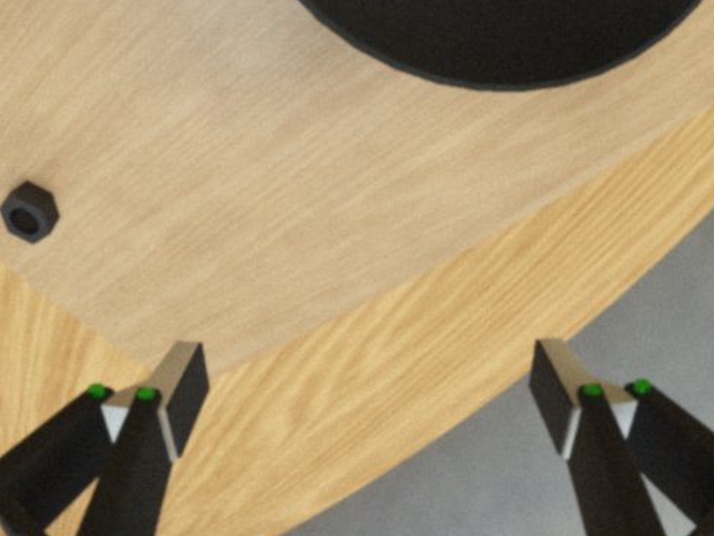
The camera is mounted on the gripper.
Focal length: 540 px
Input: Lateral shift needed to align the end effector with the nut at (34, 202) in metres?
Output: left by 0.192 meters
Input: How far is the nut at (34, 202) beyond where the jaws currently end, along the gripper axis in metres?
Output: 0.123 meters
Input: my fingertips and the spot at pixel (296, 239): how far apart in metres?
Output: 0.163 meters
